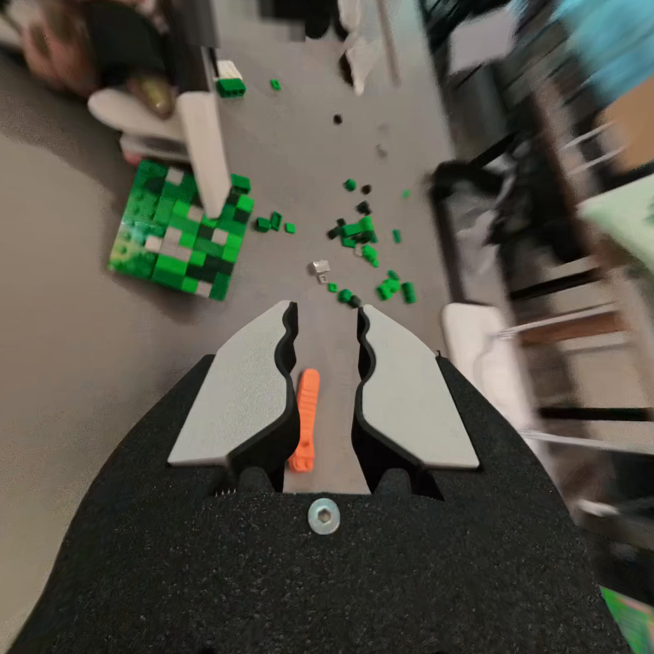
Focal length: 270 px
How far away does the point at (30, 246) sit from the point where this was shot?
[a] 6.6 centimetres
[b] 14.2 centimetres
b
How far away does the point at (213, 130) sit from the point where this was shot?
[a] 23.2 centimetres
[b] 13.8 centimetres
b
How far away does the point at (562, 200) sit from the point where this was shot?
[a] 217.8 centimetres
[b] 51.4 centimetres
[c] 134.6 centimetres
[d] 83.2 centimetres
c
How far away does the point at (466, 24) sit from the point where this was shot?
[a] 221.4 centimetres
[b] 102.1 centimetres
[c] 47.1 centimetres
a
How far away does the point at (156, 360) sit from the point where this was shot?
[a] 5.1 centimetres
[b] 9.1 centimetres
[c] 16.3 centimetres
c
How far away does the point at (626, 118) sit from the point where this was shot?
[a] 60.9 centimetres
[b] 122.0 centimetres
b
